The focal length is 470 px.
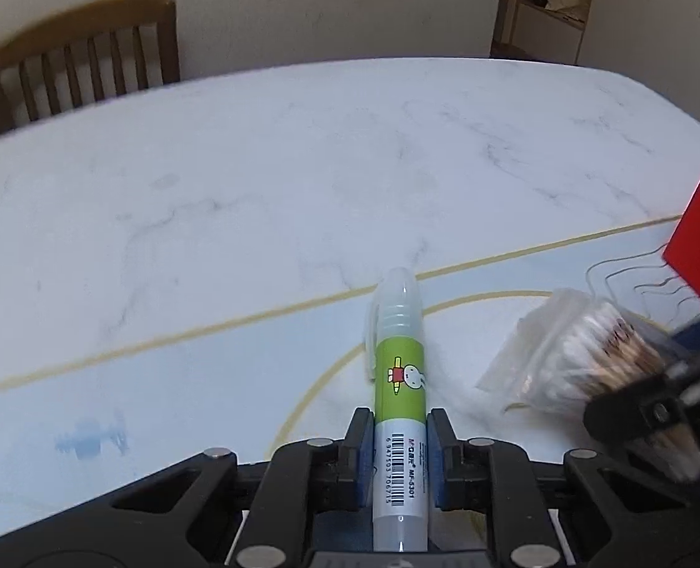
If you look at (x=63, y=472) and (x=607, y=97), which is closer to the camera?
(x=63, y=472)

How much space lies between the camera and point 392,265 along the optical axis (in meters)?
0.23

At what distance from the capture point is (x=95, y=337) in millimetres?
199

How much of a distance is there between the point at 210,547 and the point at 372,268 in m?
0.17

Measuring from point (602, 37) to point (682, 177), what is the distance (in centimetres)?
232.1

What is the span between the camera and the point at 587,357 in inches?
5.71

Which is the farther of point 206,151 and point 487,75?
point 487,75

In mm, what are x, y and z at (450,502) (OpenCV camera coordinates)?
(22, 50, 97)

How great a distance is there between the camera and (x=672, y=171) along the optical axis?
0.32 meters

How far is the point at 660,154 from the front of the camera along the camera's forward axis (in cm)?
34.3

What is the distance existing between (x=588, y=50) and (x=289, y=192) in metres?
2.58

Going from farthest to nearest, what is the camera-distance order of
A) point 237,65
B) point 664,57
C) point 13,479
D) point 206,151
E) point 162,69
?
1. point 664,57
2. point 237,65
3. point 162,69
4. point 206,151
5. point 13,479

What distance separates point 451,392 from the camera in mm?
182

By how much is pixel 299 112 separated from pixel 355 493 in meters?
0.31

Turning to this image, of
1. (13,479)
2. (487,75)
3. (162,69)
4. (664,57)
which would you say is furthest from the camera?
(664,57)

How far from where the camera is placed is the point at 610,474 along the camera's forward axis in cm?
7.8

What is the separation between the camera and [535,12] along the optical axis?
7.843 feet

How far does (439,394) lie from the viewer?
7.13 inches

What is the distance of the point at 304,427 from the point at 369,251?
0.336ft

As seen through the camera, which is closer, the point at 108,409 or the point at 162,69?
the point at 108,409

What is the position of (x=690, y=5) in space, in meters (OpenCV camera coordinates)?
(1.464, -1.296, 1.395)

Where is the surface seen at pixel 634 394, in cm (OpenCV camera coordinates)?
(8.2, 3.2, 11.6)

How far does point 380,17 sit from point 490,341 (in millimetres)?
1096
